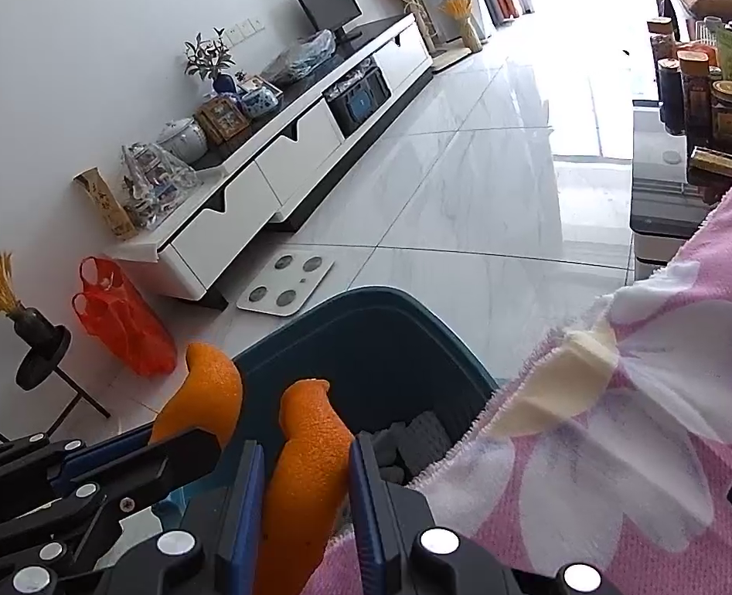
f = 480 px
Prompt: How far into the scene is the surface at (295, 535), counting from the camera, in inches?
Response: around 4 in

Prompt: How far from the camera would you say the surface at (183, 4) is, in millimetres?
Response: around 1581 mm

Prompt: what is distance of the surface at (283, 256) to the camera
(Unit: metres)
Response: around 1.67 m

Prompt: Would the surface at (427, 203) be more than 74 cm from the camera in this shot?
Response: yes

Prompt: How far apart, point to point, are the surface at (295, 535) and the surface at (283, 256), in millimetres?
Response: around 1600 mm

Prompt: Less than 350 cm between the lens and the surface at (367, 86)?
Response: yes

